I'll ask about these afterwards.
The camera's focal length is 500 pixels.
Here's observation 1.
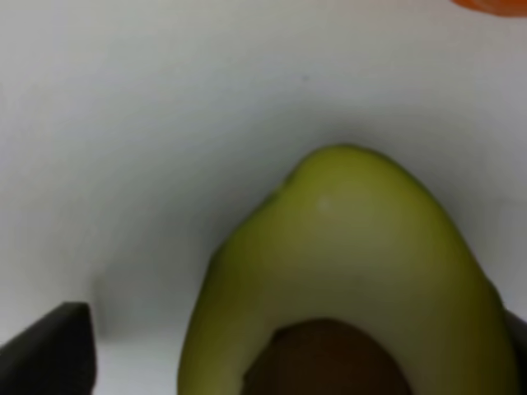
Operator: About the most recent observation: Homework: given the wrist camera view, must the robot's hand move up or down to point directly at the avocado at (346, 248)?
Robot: up
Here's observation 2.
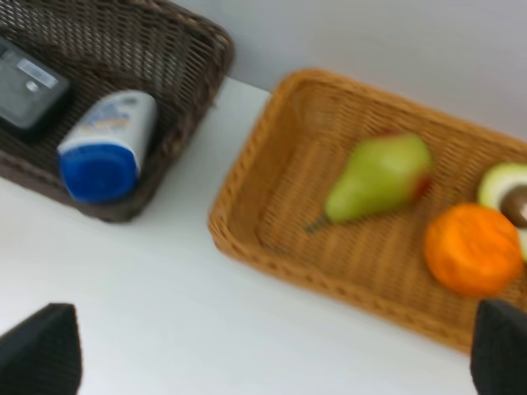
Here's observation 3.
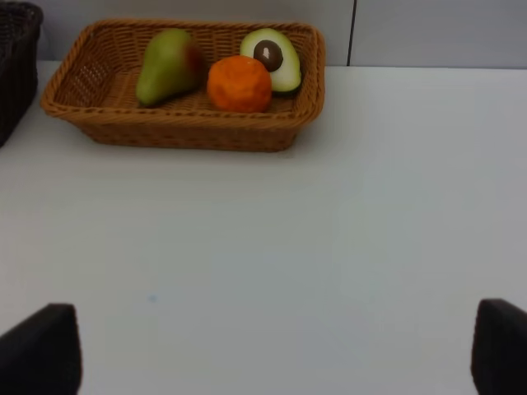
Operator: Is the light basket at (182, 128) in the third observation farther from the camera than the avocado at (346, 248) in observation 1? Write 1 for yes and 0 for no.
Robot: 1
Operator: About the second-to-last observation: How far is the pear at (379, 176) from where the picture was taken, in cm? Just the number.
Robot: 39
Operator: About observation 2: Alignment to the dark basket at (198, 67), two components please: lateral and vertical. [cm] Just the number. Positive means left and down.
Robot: 6, -2
